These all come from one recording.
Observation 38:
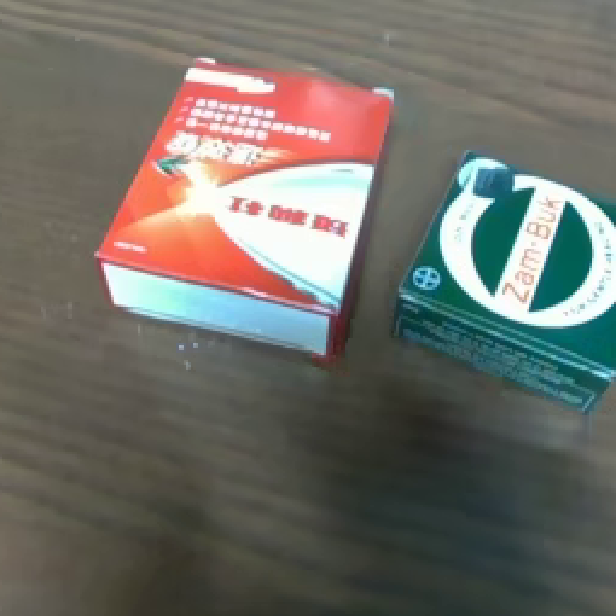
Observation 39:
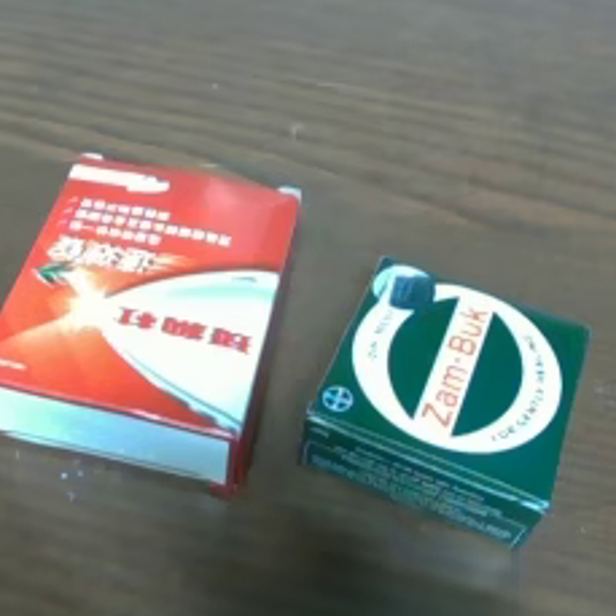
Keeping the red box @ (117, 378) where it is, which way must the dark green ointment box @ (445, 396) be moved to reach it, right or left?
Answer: left
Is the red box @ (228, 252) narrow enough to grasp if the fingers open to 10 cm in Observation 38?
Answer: yes
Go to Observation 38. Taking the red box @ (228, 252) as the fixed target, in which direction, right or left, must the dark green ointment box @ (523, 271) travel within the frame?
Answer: left
